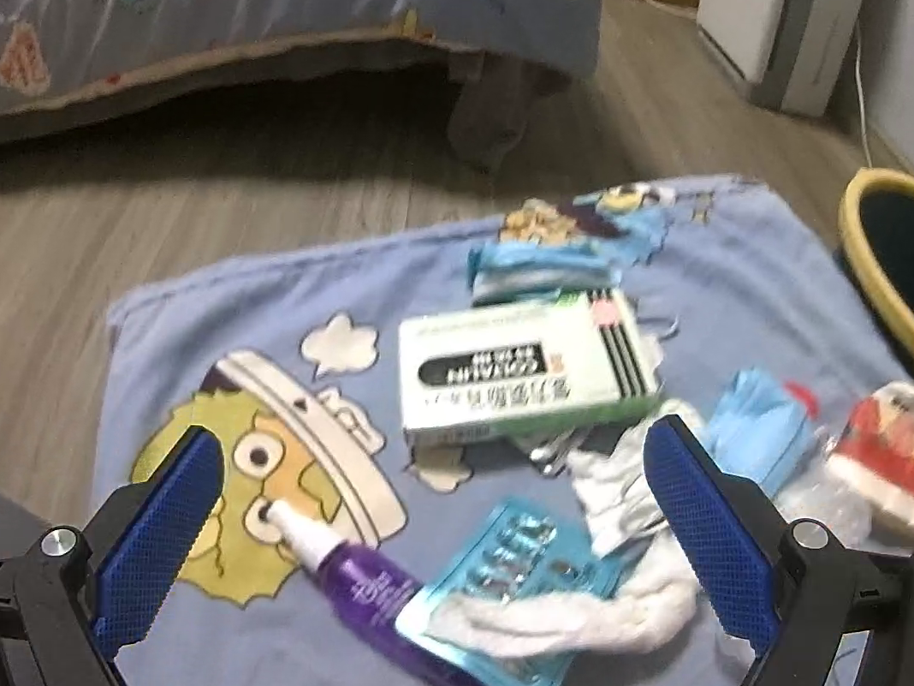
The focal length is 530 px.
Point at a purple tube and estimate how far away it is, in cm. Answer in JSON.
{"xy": [349, 571], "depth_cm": 19.7}
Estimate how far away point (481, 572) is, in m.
0.20
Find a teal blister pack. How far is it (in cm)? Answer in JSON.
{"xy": [505, 587], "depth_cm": 19.0}
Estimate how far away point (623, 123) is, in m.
0.88
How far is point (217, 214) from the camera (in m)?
0.73
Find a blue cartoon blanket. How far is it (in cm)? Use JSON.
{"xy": [282, 673], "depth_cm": 18.1}
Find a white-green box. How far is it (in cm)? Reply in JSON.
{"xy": [521, 378], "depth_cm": 25.5}
